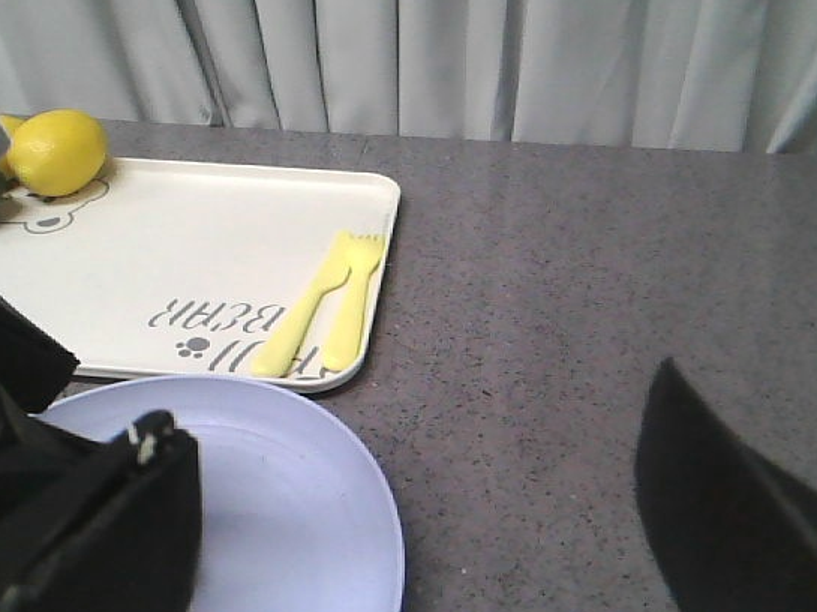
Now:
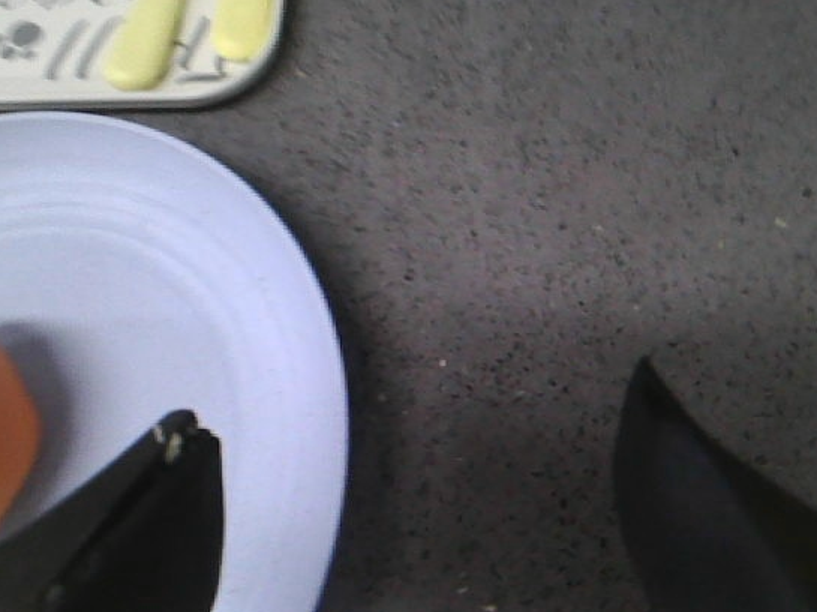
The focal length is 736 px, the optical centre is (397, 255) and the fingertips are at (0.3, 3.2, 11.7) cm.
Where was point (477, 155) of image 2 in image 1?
[490, 443]
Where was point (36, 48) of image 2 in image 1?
[203, 352]
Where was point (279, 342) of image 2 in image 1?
[353, 533]
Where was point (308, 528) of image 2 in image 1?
out of view
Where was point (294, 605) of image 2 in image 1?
out of view
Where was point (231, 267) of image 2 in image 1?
[323, 485]
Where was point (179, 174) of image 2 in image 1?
[293, 421]
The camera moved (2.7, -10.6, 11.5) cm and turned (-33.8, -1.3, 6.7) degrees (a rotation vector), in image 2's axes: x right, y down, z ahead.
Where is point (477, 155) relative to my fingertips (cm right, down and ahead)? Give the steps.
Match in image 1: (490, 443)
Lens distortion: small
With the camera's turn undone = (490, 443) rotated by (33.8, 1.3, -6.7) degrees = (506, -18)
Parallax in y = -18 - 155 = -173 px
Pixels from centre = -18 - 255 = -273 px
Depth = (focal length · move down - pixels from centre · move ahead) / parallax = (736 · (-10.6) - (-273) · 11.5) / (-173) = (-7801.6 - (-3139.5)) / (-173) = -4662.1 / (-173) = 26.9 cm
Right of the camera = (x - centre x) · depth / focal length = (477 - 397) · 26.9 / 736 = 2.9 cm
Down from the camera = (y - centre y) · depth / focal length = (155 - 255) · 26.9 / 736 = -3.7 cm
Offset = (right, down, depth) - fingertips = (2.9, -3.7, 26.9) - (0.3, 3.2, 11.7) = (2.6, -6.9, 15.2) cm
Between the fingers? no
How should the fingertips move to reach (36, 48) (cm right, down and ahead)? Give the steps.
Match in image 1: (203, 352)
Lens distortion: small
With the camera's turn undone = (203, 352) rotated by (33.8, 1.3, -6.7) degrees = (190, -82)
Parallax in x = 190 - 36 = 154 px
Pixels from centre = 190 - 397 = -207 px
Depth = (focal length · move right - pixels from centre · move ahead) / parallax = (736 · 2.7 - (-207) · 11.5) / 154 = (1987.2 - (-2380.5)) / 154 = 4367.7 / 154 = 28.4 cm
Right of the camera ≈ -13.7 cm
Down from the camera ≈ -7.9 cm
Offset = (right, down, depth) - fingertips = (-13.7, -7.9, 28.4) - (0.3, 3.2, 11.7) = (-14.0, -11.1, 16.7) cm
Between the fingers? no
